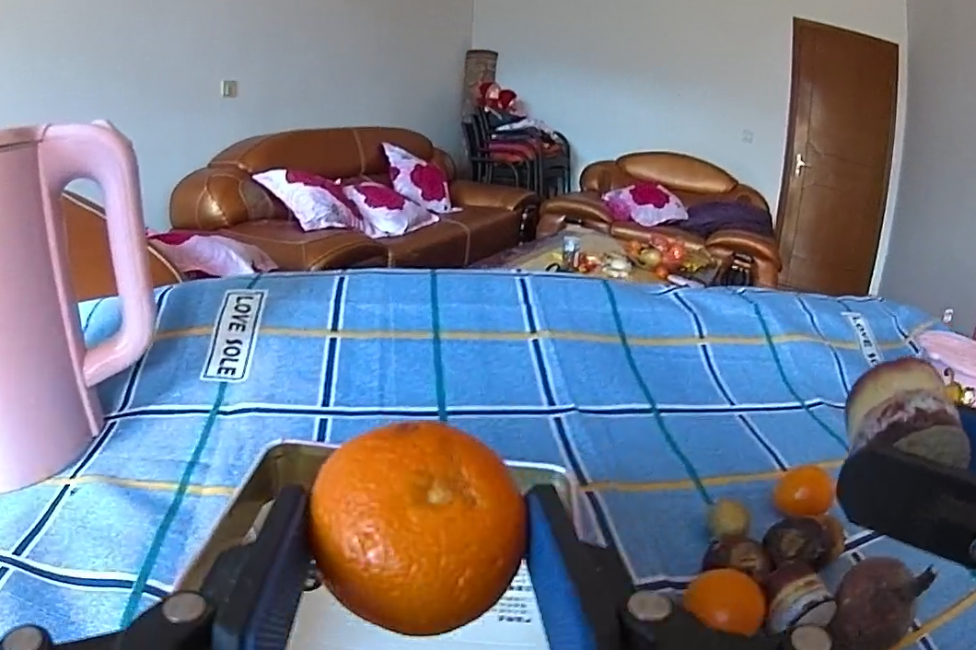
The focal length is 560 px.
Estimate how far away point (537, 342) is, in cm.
43.2
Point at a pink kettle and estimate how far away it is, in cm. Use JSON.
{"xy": [0, 373], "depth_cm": 26.5}
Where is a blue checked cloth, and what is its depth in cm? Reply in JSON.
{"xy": [670, 398], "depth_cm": 39.7}
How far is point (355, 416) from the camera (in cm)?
37.0
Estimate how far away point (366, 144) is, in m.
3.06
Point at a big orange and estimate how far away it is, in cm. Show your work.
Location: (414, 506)
Edge pixels: (310, 528), (526, 528)
Apparent size = 526 - 310 = 216 px
Real size ≈ 4.2 cm
Depth = focal length × real size / apparent size = 560 × 4.2 / 216 = 10.9 cm
